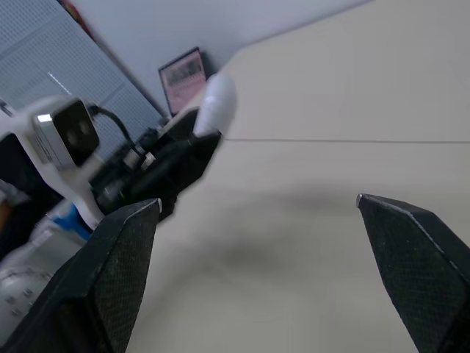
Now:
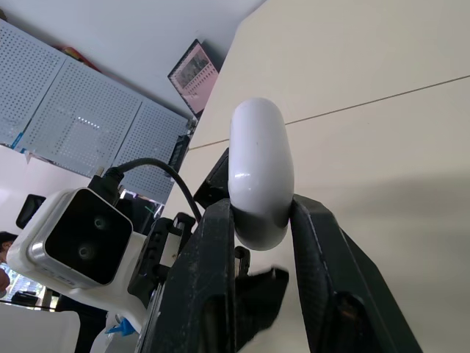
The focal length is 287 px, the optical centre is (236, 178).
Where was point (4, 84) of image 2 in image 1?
out of view
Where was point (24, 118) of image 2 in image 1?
out of view
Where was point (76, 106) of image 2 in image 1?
[54, 61]
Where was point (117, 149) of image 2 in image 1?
hidden
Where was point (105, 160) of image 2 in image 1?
hidden
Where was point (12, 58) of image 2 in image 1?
out of view
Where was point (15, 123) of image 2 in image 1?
out of view
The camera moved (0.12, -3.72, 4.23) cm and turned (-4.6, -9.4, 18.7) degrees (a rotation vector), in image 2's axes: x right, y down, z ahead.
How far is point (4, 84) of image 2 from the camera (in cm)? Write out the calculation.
In image 1: out of view, so can't triangulate
Depth ≈ 119.7 cm
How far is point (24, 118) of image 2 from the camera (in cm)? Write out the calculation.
In image 1: out of view, so can't triangulate
Depth ≈ 123.3 cm
